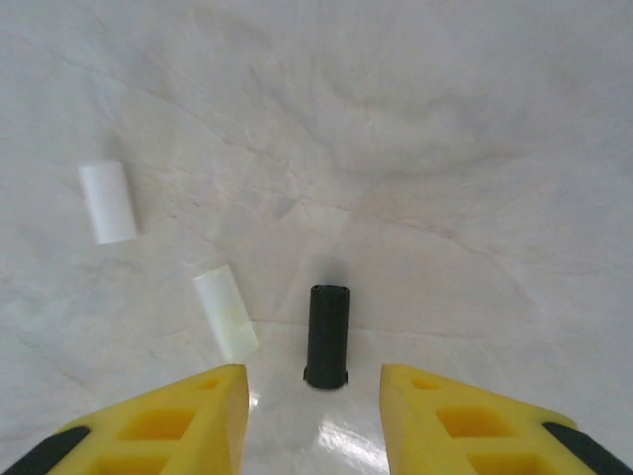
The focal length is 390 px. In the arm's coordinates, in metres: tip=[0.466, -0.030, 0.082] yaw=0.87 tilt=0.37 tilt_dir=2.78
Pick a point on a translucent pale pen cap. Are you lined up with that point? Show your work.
Translucent pale pen cap: at (227, 316)
Where the gripper would land: (330, 318)
Error right in the image ≈ -0.044 m
Error up in the image ≈ -0.004 m
Image right, in the arm's axes = (cos(yaw), sin(yaw)) = (cos(0.87), sin(0.87)) = (0.645, 0.764)
Image up, in the arm's axes = (-sin(yaw), cos(yaw)) = (-0.764, 0.645)
Move = error right × image right + error up × image up = -0.044 × (0.645, 0.764) + (-0.004) × (-0.764, 0.645) = (-0.025, -0.036) m
Target = tip + move = (0.466, -0.030) + (-0.025, -0.036) = (0.441, -0.066) m
Distance to move = √((-0.025)² + (-0.036)²) = 0.044 m
Lined up (within 0.02 m)? 0.044 ≥ 0.02, so no
